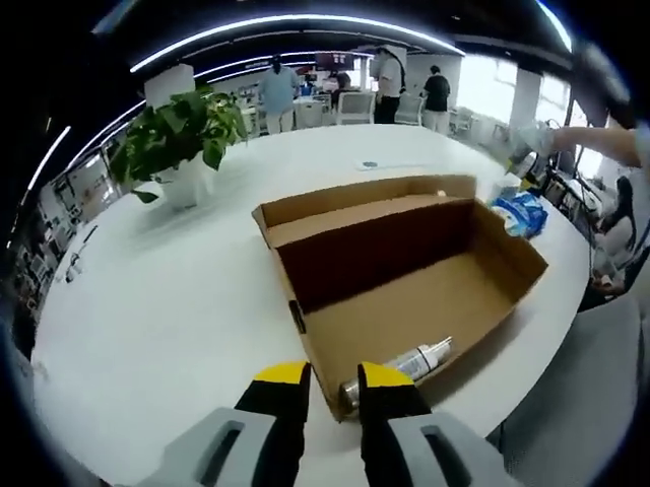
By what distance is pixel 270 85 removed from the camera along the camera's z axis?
1.772m

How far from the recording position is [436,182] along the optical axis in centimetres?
33.7

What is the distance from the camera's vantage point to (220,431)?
47 mm

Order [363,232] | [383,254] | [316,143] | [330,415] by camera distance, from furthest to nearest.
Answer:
[316,143] > [383,254] > [363,232] > [330,415]

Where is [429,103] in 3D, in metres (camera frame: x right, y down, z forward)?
(1.436, -2.454, 2.352)

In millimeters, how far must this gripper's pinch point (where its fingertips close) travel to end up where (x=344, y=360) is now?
95

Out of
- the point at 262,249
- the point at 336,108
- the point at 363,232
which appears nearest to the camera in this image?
the point at 363,232

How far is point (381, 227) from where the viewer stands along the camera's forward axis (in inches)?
8.98

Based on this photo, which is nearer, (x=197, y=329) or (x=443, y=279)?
(x=197, y=329)

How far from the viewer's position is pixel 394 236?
24.6cm

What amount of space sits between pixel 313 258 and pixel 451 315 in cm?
18.1

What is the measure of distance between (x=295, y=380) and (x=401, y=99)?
339.7 cm

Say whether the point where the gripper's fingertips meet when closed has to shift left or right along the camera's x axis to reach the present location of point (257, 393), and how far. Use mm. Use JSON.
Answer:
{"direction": "left", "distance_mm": 29}

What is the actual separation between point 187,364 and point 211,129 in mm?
466

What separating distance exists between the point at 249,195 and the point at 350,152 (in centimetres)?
35.3

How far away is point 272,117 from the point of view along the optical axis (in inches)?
83.56

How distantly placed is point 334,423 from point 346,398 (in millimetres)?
40

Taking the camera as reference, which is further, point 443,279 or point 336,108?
point 336,108

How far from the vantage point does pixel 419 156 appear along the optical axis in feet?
1.993

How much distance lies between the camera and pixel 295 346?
0.720 ft

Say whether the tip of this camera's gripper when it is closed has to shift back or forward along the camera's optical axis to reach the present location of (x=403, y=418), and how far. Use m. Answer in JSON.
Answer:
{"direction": "back", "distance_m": 0.069}

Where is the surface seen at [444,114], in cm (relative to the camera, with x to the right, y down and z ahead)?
(178.0, -245.2, 251.1)

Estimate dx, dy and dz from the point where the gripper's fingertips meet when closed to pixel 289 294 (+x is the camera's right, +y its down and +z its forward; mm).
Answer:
(-32, -27, 37)

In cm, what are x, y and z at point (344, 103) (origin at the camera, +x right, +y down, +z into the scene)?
(10.9, -181.9, 192.7)

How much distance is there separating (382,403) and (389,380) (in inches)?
0.73

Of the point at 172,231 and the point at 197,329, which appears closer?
the point at 197,329

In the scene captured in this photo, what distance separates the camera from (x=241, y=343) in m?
0.220
